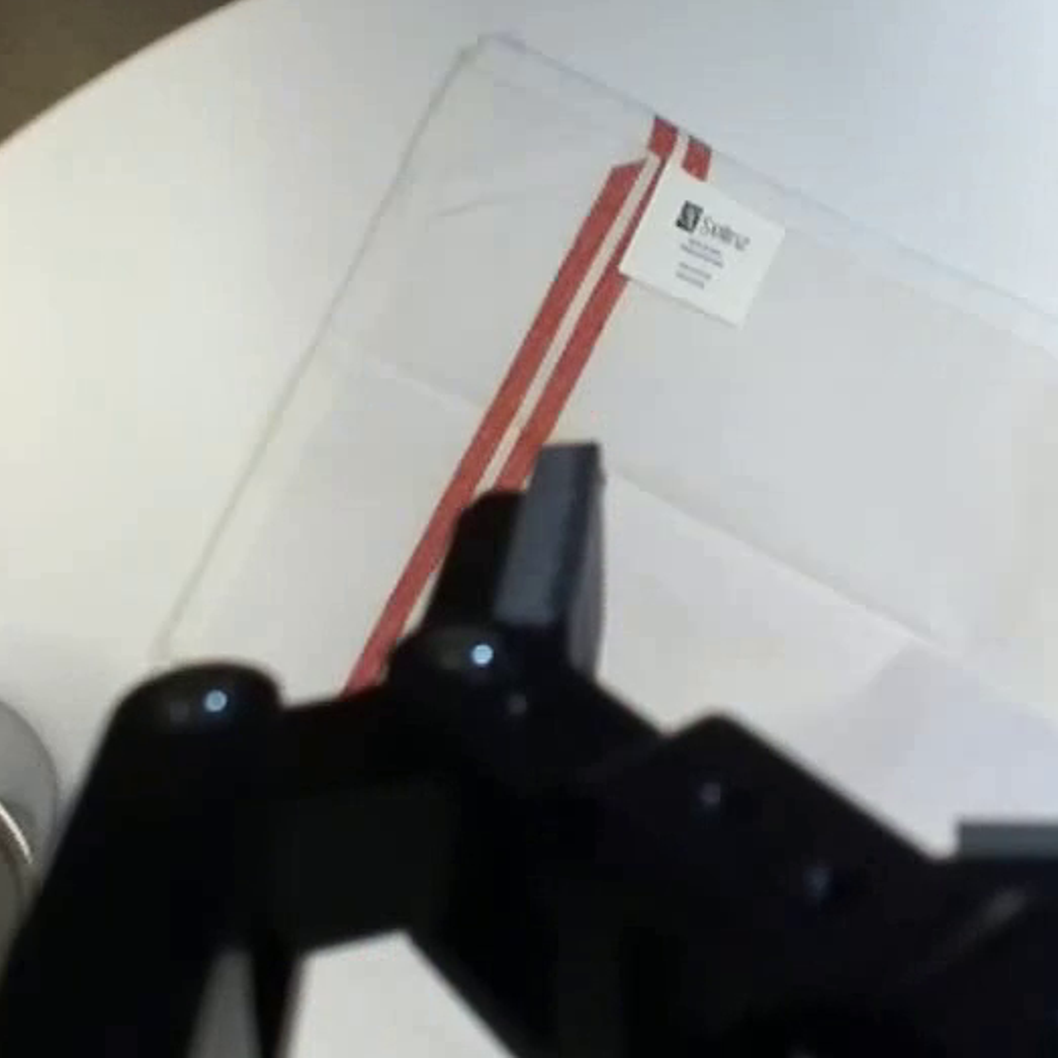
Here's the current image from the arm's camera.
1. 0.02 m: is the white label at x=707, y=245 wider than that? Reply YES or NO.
YES.
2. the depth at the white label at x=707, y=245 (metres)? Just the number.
0.554
